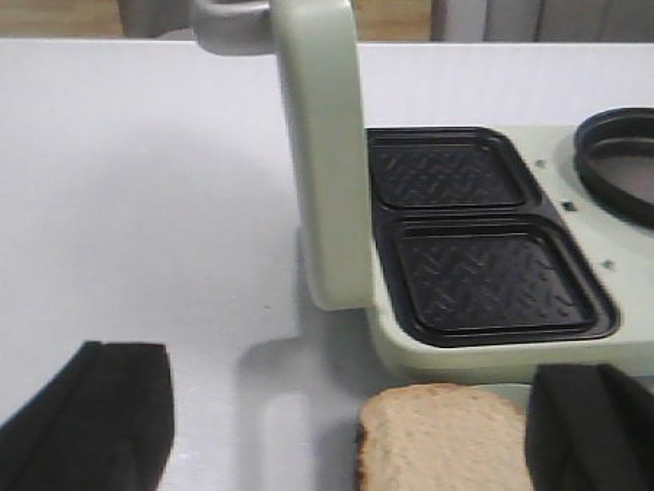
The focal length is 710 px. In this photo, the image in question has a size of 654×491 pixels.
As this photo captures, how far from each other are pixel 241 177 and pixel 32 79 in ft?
0.927

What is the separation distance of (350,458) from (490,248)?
165mm

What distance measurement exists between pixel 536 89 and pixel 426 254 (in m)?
0.428

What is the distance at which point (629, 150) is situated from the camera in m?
0.582

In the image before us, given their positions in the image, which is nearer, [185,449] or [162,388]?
[162,388]

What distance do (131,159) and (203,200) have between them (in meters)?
0.091

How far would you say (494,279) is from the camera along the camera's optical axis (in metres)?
0.446

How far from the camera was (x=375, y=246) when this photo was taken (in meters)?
0.458

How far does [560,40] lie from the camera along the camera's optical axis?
54.20 inches

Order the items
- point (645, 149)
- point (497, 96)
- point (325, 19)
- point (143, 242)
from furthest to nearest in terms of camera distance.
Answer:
1. point (497, 96)
2. point (645, 149)
3. point (143, 242)
4. point (325, 19)

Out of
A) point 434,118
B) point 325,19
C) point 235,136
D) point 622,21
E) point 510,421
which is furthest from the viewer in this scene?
point 622,21

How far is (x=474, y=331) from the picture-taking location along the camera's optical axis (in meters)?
0.405

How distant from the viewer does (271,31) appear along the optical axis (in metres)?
0.309

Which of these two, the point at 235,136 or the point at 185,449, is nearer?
the point at 185,449

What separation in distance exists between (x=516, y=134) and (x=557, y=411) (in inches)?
20.37

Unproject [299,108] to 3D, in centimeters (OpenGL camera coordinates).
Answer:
(-1.1, 5.6, -29.0)

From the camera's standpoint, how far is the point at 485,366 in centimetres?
40.3

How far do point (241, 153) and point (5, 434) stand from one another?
0.582 meters

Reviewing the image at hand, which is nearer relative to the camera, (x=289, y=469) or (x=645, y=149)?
(x=289, y=469)

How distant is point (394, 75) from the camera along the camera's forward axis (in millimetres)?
814

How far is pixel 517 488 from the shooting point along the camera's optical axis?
0.361 m

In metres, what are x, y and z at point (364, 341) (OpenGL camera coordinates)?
(0.025, -0.063, -0.469)

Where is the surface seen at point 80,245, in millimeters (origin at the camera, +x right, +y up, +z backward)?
(-182, 0, -539)
